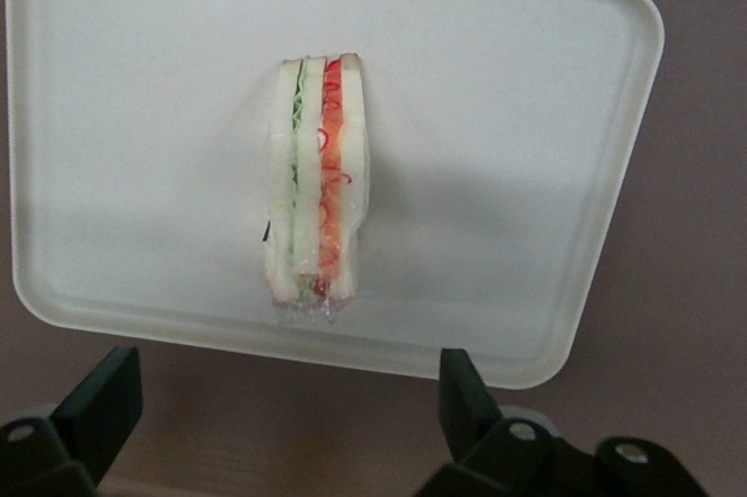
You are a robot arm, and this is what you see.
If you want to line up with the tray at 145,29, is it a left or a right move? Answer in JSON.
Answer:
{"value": "left"}
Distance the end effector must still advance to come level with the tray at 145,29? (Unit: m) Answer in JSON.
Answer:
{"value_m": 0.161}
